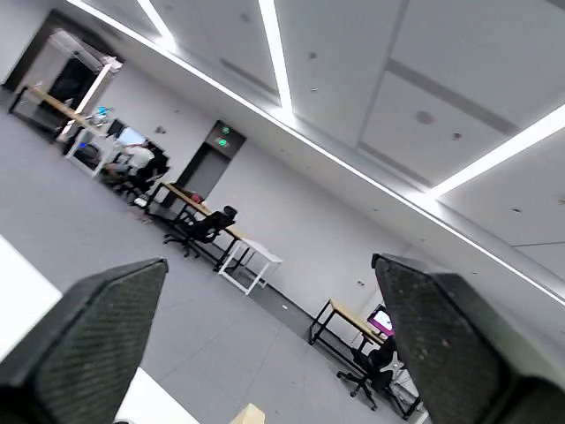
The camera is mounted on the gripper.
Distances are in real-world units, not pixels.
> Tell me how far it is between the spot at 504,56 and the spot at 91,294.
2254 millimetres
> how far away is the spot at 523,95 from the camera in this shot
1645 millimetres
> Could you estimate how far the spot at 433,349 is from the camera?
67 millimetres
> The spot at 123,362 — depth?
72 millimetres
